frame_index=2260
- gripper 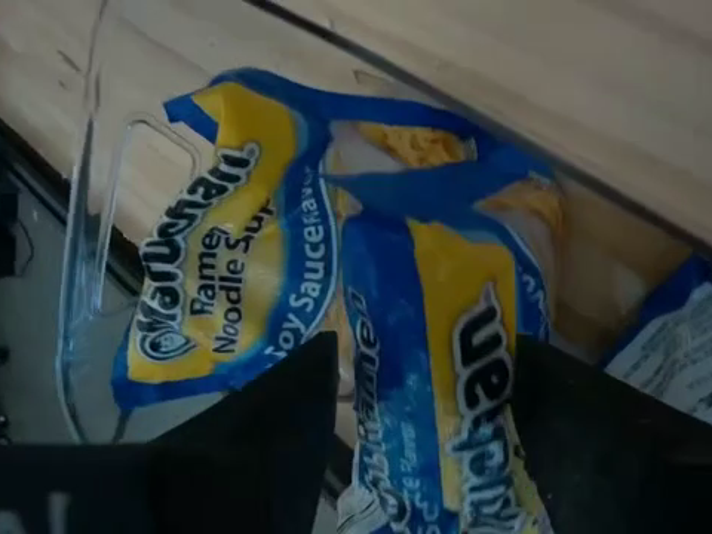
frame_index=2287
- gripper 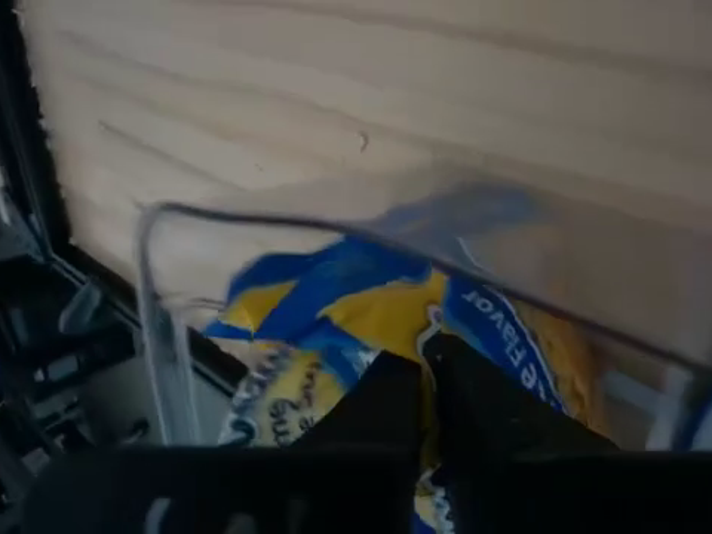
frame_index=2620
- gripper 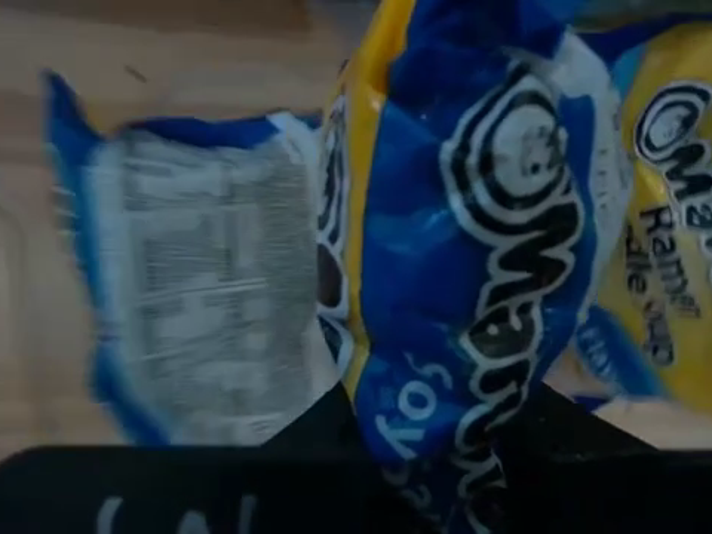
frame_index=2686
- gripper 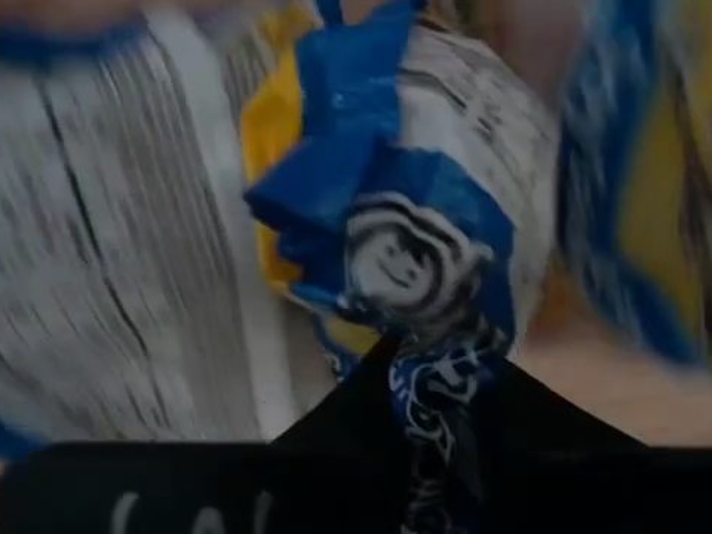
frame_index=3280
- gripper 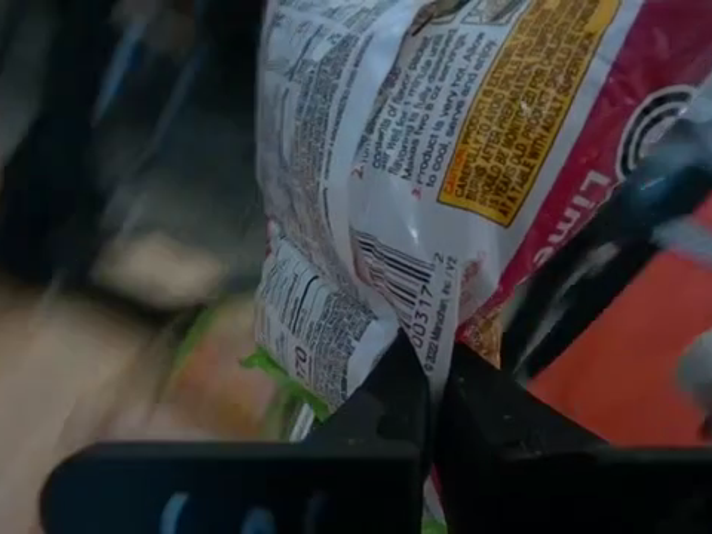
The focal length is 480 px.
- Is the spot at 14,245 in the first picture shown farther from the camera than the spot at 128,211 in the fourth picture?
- yes
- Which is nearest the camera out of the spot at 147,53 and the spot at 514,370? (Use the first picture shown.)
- the spot at 514,370
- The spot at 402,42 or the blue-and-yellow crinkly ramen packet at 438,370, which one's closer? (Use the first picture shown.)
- the blue-and-yellow crinkly ramen packet at 438,370
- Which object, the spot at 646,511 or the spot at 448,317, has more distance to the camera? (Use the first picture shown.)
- the spot at 448,317
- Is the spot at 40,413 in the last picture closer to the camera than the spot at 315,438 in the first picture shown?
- no
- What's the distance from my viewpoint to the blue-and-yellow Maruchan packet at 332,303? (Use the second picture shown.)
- 0.113 metres
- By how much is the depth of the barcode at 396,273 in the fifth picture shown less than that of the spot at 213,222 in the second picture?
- 0.205 metres
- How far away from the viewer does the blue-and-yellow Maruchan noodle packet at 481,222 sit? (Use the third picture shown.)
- 0.059 metres
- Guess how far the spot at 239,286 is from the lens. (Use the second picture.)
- 0.138 metres
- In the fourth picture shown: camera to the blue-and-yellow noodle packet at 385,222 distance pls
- 0.085 metres
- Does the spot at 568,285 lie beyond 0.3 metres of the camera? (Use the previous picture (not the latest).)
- no
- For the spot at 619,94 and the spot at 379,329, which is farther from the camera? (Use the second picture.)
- the spot at 619,94
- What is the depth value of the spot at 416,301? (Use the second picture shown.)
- 0.107 metres
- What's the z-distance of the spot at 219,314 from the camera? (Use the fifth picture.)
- 0.681 metres
